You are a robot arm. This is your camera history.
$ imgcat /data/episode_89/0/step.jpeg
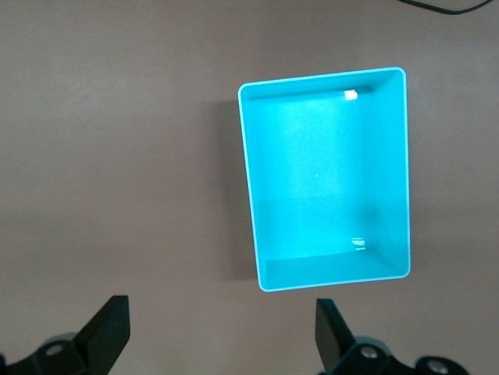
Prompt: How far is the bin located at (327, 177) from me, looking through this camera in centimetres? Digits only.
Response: 57.4

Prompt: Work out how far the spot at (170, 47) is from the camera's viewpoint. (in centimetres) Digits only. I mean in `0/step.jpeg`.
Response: 53.8

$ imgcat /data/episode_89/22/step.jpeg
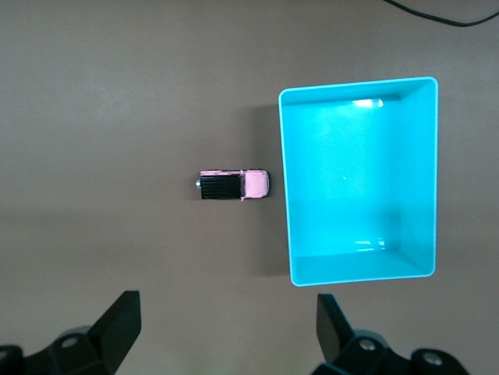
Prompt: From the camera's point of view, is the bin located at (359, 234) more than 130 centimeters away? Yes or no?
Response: No.

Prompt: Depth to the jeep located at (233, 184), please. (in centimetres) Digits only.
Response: 54.1

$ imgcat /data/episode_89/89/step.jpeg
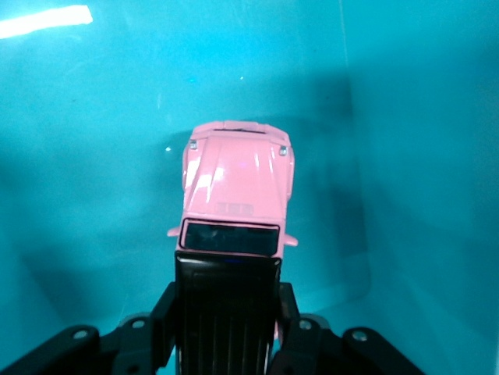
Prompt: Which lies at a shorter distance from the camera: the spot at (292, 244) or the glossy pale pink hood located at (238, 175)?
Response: glossy pale pink hood located at (238, 175)

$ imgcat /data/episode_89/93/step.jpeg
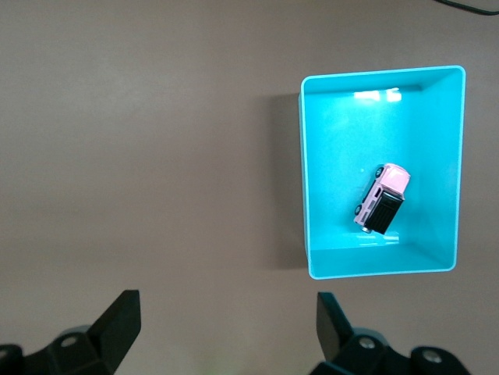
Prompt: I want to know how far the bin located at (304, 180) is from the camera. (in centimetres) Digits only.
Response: 45.1

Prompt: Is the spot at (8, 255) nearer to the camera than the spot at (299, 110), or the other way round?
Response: spot at (299, 110)

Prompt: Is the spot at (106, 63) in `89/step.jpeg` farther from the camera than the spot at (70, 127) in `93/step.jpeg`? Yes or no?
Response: No.

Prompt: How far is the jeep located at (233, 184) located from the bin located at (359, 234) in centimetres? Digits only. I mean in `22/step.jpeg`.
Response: 26.5

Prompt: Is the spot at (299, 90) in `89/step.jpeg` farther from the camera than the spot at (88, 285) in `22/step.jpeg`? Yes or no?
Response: No.

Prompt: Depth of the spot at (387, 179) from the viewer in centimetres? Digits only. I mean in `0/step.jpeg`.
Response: 52.0

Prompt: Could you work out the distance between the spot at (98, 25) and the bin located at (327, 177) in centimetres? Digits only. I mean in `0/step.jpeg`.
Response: 47.2

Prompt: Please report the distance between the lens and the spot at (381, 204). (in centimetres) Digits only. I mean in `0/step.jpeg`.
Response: 55.6

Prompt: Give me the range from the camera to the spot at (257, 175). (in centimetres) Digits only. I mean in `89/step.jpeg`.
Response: 14.0

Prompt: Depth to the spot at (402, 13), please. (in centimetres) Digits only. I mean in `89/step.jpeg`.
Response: 13.7

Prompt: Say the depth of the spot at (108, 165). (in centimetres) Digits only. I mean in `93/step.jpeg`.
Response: 56.9

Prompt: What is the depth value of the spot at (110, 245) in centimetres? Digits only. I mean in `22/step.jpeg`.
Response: 60.4

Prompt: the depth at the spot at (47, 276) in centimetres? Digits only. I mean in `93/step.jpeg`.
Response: 60.8

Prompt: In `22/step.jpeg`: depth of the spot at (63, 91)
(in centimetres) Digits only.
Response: 55.8

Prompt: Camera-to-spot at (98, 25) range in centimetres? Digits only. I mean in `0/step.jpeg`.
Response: 53.1

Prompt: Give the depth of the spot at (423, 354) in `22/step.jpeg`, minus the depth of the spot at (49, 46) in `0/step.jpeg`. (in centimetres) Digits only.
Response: -43.8

